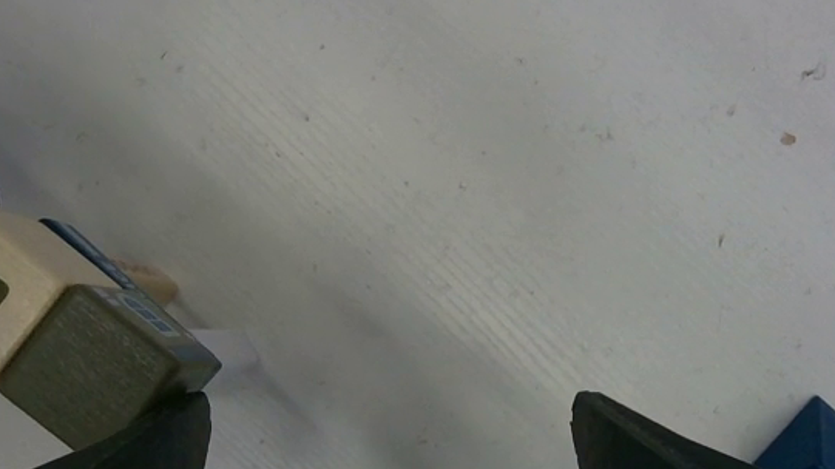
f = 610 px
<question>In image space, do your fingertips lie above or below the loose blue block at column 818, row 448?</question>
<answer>Above.</answer>
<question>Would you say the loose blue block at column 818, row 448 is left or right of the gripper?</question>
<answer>Right.</answer>
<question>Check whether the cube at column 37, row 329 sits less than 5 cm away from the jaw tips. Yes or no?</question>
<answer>No.</answer>
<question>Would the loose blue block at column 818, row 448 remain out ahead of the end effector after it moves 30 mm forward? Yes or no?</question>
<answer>No.</answer>
